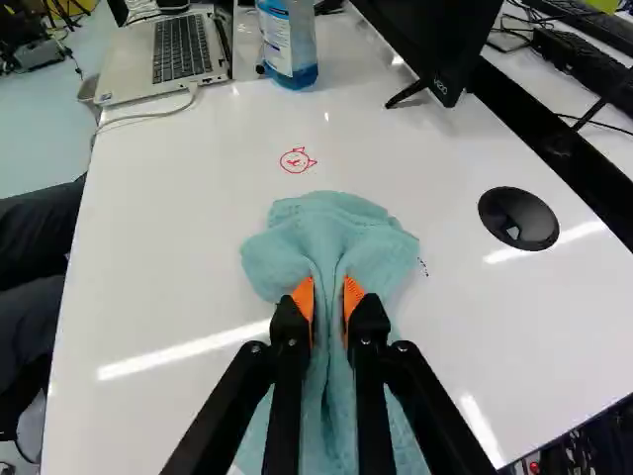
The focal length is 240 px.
camera depth of the point at (569,262) (centimetres):
24.8
additional distance the point at (75,190) beyond the point at (294,416) (centimetres):
47.5
the point at (587,274) / the point at (588,367) distance (centimetres):
9.7
deeper of the point at (64,398) and the point at (587,274):
point at (587,274)
the point at (588,367) depth estimate (centimetres):
20.1
sensor-to-point at (129,286) distance (centimetres):
23.9
